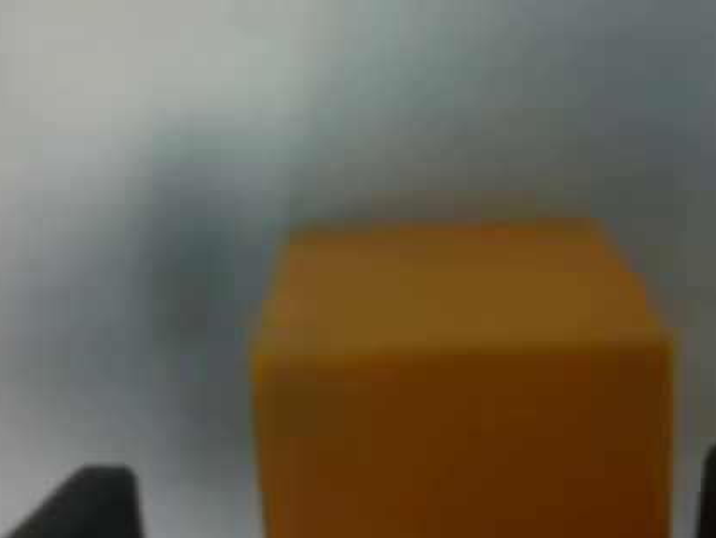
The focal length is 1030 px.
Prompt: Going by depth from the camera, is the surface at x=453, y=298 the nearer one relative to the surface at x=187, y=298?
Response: Yep.

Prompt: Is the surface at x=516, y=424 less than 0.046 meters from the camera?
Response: Nope.

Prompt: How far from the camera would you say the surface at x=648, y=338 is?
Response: Approx. 0.094 meters.

